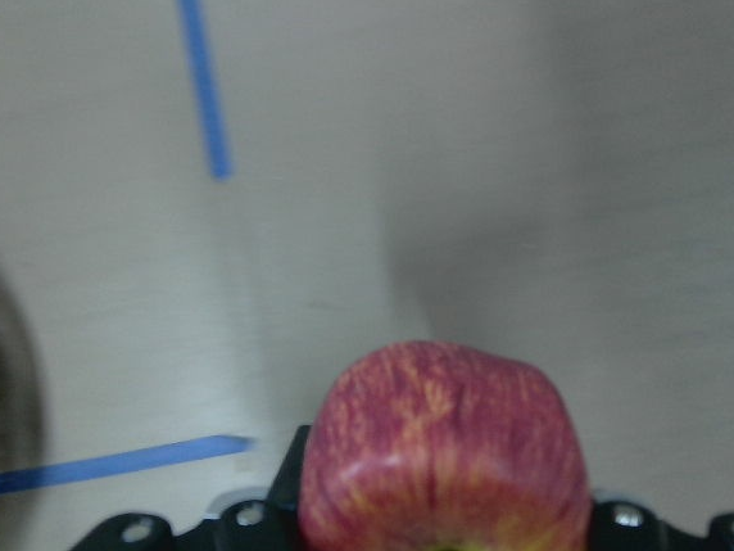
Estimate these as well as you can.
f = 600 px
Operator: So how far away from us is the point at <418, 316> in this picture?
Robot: 27.3 cm
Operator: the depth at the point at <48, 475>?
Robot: 29.2 cm
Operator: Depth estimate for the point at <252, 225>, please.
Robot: 27.3 cm
